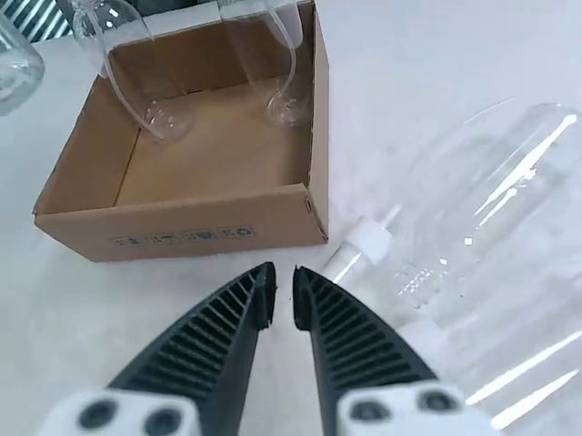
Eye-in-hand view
point 18,194 observed depth ... 327 millimetres
point 468,124 observed depth ... 249 millimetres
point 57,300 observed depth ... 257 millimetres
point 94,382 observed depth ... 223 millimetres
point 331,343 observed depth ... 100 millimetres
point 21,331 observed depth ... 251 millimetres
point 19,381 depth (from camera) ... 233 millimetres
